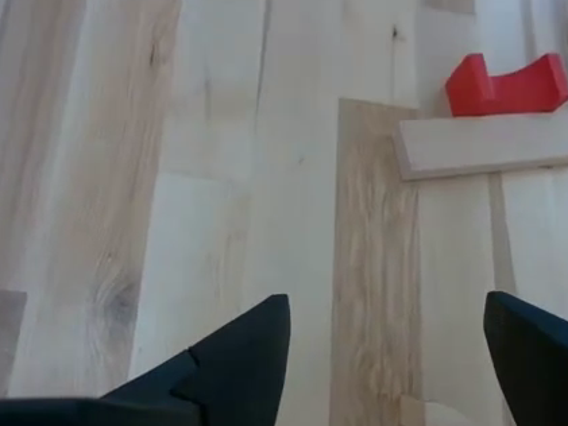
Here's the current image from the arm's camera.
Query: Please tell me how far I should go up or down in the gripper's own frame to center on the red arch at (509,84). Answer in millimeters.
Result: Up 53 mm.
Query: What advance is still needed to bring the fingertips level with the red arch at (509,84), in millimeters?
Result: 170 mm.
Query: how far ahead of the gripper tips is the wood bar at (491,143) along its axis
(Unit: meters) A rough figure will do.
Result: 0.16 m.
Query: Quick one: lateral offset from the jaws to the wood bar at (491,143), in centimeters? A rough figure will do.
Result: Right 7 cm.
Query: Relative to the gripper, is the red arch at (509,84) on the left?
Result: No.
